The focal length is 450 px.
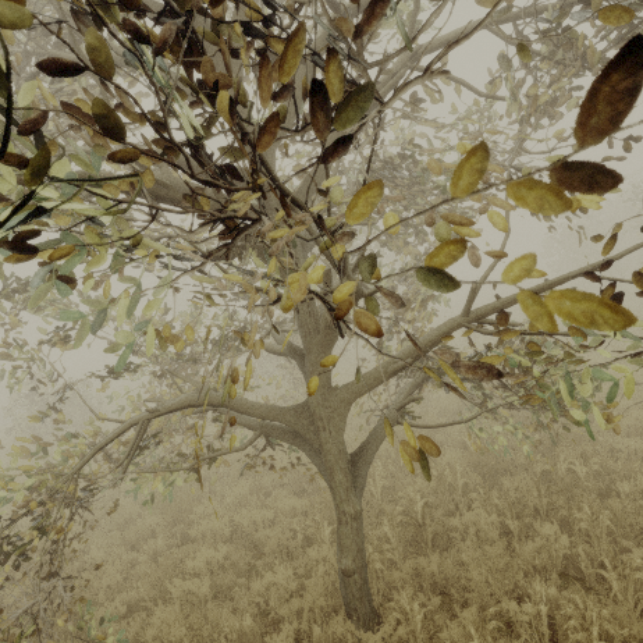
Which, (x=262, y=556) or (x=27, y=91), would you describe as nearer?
(x=27, y=91)

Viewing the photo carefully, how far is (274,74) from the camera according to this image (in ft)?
4.16

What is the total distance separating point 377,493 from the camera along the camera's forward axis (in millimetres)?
6693

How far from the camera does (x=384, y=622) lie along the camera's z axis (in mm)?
4222

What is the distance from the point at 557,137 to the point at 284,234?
3372 millimetres

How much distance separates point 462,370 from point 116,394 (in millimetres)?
7307

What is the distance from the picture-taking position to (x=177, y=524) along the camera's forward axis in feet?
24.0

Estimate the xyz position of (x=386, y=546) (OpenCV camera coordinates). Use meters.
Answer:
(0.70, 2.52, 4.94)

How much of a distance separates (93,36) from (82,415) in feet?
63.5

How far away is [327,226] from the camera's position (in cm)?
105

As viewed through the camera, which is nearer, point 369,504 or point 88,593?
point 88,593

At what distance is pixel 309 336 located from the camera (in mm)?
4172

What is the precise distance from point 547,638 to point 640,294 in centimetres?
355

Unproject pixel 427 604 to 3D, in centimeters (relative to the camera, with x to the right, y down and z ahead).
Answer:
(103, 280, 438)

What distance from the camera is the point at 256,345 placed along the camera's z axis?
106cm

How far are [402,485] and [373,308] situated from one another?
6.66 m

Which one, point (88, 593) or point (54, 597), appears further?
point (54, 597)

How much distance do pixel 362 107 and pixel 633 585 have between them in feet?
16.1

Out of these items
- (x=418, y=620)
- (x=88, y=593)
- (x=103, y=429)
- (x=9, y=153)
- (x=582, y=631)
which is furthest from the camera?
(x=103, y=429)

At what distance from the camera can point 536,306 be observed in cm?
73

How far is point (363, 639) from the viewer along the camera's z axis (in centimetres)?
373

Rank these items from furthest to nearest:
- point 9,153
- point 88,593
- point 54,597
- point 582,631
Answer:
point 54,597, point 88,593, point 582,631, point 9,153

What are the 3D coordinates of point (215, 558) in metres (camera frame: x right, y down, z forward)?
(-1.42, 3.13, 5.65)
